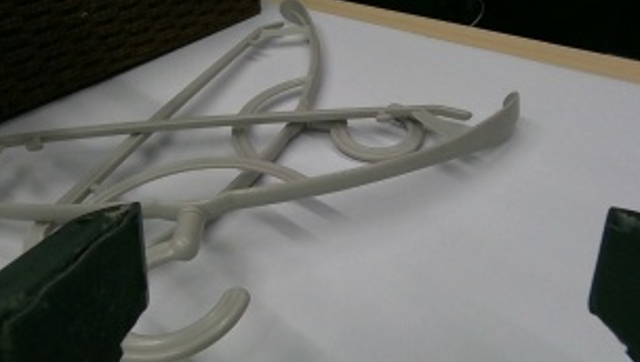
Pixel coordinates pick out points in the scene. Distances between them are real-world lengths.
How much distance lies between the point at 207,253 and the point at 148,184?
0.083 meters

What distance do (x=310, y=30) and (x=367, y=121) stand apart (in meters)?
0.161

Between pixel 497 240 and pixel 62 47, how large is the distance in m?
0.373

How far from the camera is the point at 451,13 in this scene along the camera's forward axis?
152.3cm

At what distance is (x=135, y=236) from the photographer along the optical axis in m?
0.079

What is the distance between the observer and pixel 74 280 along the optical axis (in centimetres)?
6.4

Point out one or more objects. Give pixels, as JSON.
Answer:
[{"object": "hangers", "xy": [276, 156]}]

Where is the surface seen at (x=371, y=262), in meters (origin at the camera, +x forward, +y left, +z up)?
(0.234, -0.026, -0.042)

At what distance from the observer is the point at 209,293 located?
22.7 centimetres

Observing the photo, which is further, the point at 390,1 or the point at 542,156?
the point at 390,1

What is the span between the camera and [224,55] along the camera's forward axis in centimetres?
41.9

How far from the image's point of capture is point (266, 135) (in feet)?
1.088

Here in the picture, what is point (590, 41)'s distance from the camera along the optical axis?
127.0 cm

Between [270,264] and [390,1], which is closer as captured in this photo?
[270,264]

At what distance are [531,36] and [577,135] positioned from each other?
50.23 inches

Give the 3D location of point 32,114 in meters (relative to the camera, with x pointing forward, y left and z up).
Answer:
(0.384, 0.243, 0.056)

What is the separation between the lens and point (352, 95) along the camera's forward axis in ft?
1.209

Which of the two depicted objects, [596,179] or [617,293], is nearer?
[617,293]
